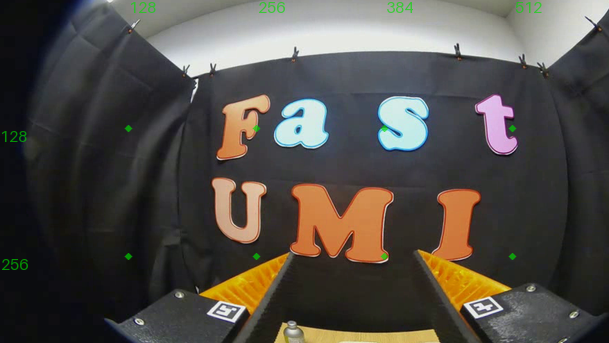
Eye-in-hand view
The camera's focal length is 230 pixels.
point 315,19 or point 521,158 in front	point 521,158
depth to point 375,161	737 millimetres
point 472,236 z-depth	570 millimetres
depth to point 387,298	647 millimetres
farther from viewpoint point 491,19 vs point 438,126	point 491,19
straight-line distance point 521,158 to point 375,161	562 millimetres
